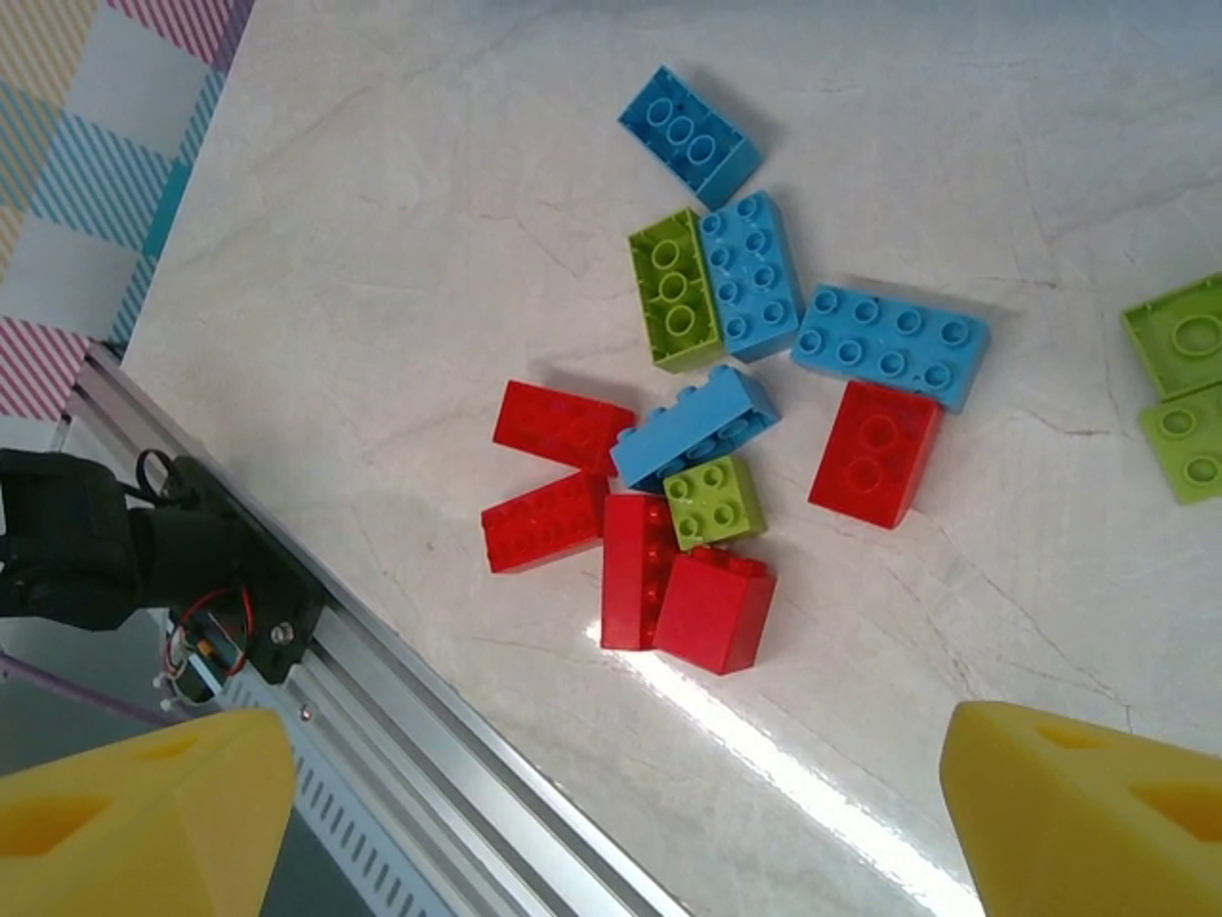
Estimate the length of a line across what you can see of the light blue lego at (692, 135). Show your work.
Real size ≈ 3.0 cm
Edges: (665, 163), (716, 111)
Size in pixels = sqrt((716 - 665)^2 + (163 - 111)^2) = 73 px
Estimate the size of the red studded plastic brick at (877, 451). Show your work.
Real size ≈ 4.6 cm
Edges: (855, 516), (897, 393)
Size in pixels = sqrt((897 - 855)^2 + (516 - 393)^2) = 130 px
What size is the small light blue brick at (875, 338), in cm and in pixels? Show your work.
Real size ≈ 6.5 cm
Edges: (805, 317), (977, 369)
Size in pixels = sqrt((977 - 805)^2 + (369 - 317)^2) = 180 px
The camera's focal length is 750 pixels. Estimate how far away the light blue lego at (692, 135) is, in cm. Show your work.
Distance = focal length * real size / size in pixels = 750 * 3.0 / 73 = 30.8 cm
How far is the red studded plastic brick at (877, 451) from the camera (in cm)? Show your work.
Distance = focal length * real size / size in pixels = 750 * 4.6 / 130 = 26.5 cm
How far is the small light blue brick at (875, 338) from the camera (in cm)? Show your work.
Distance = focal length * real size / size in pixels = 750 * 6.5 / 180 = 27.1 cm
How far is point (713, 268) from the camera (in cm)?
31.3
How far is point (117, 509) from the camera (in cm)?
41.6
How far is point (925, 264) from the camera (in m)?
0.288
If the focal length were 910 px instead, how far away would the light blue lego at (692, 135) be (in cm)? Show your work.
Distance = focal length * real size / size in pixels = 910 * 3.0 / 73 = 37.4 cm
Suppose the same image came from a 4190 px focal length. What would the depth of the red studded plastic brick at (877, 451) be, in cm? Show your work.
Distance = focal length * real size / size in pixels = 4190 * 4.6 / 130 = 148.3 cm
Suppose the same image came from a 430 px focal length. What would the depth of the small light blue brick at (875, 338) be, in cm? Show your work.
Distance = focal length * real size / size in pixels = 430 * 6.5 / 180 = 15.5 cm
